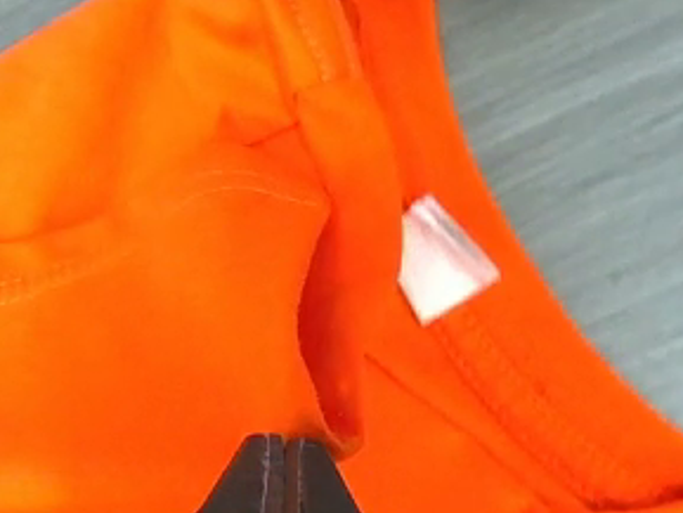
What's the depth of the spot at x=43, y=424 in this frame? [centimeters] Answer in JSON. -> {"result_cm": 22.5}
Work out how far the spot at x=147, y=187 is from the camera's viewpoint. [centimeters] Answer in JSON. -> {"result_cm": 23.3}
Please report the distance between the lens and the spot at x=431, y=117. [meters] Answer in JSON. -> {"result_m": 0.238}
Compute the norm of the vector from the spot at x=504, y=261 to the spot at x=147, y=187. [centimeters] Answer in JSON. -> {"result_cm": 9.0}
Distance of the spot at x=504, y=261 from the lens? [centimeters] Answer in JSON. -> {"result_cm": 22.9}
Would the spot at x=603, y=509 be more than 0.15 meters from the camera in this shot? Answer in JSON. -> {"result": true}
